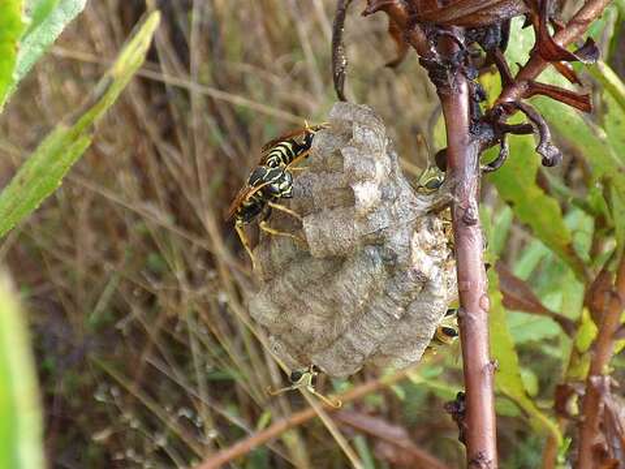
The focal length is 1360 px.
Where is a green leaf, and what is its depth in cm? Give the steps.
Pixel: (512, 364)
Endpoints: (488, 271), (559, 443)
Size in pixels = sqrt((559 - 488)^2 + (443 - 271)^2) = 186 px
Real size: about 2.7 cm
Distance from the camera = focal length * real size / size in pixels = 1360 * 2.7 / 186 = 19.7 cm
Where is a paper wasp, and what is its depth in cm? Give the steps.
Pixel: (271, 183)
Endpoints: (241, 242), (306, 124)
Size in pixels = sqrt((306 - 241)^2 + (242 - 124)^2) = 135 px
Real size: about 1.7 cm
Distance from the camera = focal length * real size / size in pixels = 1360 * 1.7 / 135 = 17.1 cm
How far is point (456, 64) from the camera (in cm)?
13.8
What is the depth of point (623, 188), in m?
0.183
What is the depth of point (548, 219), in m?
0.202
